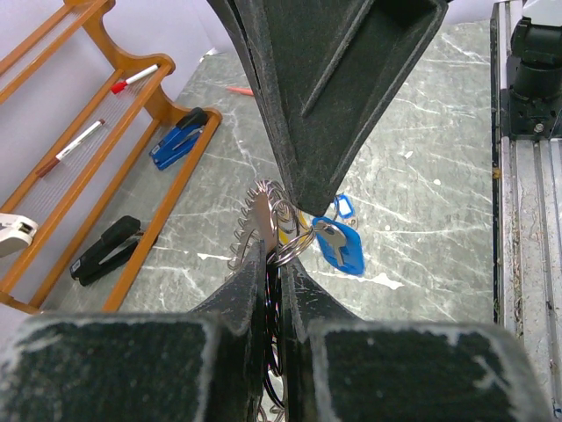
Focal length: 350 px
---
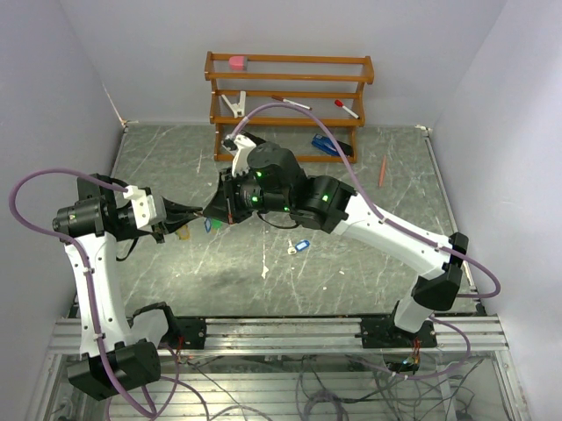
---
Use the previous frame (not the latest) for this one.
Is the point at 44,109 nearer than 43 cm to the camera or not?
no
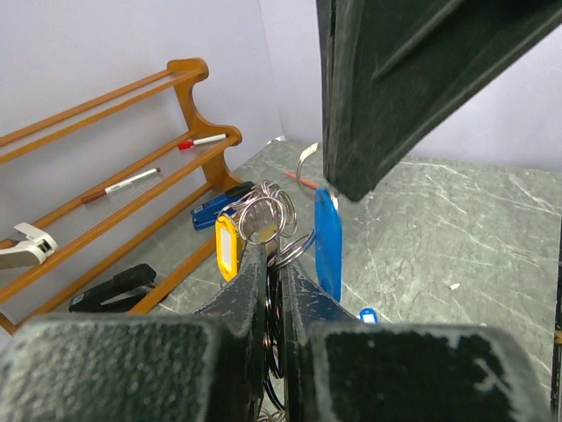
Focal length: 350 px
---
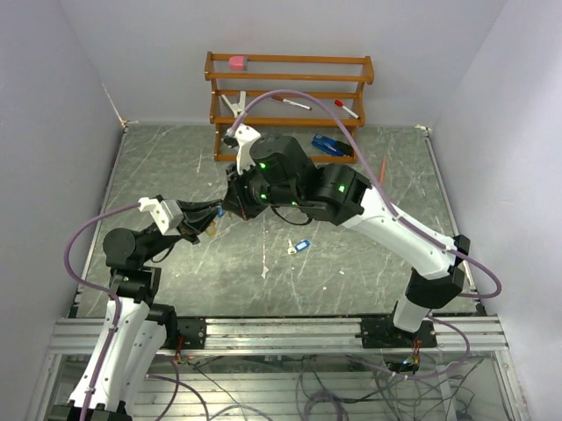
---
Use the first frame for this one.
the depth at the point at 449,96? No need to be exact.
61 cm.
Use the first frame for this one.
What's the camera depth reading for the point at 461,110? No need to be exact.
Approximately 58 cm.
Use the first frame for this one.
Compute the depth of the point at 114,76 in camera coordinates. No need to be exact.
Approximately 70 cm.
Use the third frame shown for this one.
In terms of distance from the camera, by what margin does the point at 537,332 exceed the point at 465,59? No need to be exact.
Approximately 33 cm.
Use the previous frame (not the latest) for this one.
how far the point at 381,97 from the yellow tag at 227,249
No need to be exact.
Around 15 cm, point to point.
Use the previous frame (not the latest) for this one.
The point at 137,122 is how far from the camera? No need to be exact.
The point at 137,122 sits about 69 cm away.
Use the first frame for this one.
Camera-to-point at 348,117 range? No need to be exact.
Around 12 cm.
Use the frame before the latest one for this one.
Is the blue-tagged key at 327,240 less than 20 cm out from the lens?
yes
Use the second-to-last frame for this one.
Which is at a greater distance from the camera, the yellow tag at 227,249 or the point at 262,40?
The point at 262,40.
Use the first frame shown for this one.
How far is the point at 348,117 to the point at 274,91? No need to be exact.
About 3 cm apart.
